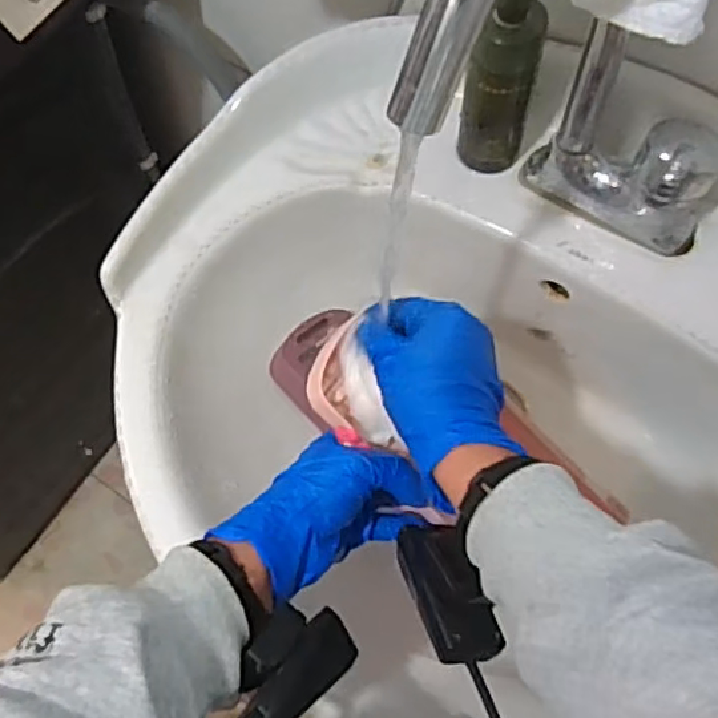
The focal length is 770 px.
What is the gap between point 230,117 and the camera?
56.8 cm

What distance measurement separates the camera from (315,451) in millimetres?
476

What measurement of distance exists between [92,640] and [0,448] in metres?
0.736

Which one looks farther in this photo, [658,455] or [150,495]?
[658,455]

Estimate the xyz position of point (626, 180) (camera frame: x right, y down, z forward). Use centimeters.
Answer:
(17.7, -12.0, 52.0)

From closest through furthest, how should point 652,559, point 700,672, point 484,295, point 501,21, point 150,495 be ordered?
point 700,672
point 652,559
point 501,21
point 150,495
point 484,295

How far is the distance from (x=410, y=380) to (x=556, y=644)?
0.149m

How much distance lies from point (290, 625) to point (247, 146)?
35.8 centimetres

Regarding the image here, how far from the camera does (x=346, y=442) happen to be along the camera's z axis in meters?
0.474

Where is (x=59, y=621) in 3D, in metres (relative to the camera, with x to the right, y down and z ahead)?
(-0.131, 0.113, 0.336)

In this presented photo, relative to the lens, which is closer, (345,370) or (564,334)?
(345,370)

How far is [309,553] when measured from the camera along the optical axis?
431 mm

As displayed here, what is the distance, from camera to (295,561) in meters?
0.422

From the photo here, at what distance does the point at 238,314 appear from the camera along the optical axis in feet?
1.972

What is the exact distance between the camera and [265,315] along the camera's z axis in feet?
2.004

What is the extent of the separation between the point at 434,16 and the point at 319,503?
26.0 centimetres

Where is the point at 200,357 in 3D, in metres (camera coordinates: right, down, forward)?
(-0.123, -0.002, 0.586)

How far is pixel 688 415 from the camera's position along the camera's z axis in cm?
57.2

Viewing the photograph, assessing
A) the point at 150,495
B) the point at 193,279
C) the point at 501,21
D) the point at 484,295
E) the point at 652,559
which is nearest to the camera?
the point at 652,559

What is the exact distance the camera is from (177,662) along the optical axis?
342mm

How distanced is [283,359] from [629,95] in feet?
1.047

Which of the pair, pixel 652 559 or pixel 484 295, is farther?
pixel 484 295

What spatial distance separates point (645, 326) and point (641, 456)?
0.367 ft
